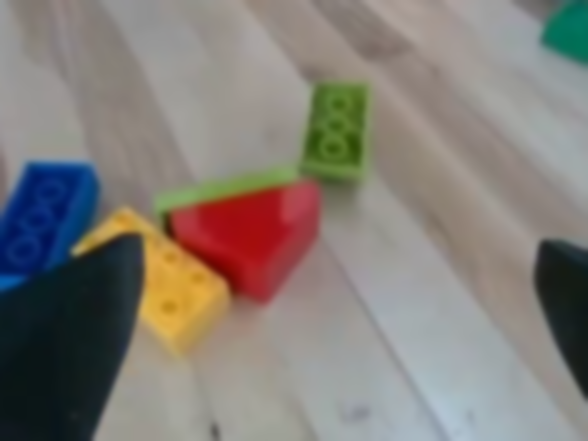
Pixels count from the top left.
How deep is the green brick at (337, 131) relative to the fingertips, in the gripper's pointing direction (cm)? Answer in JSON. {"value_cm": 16.6}
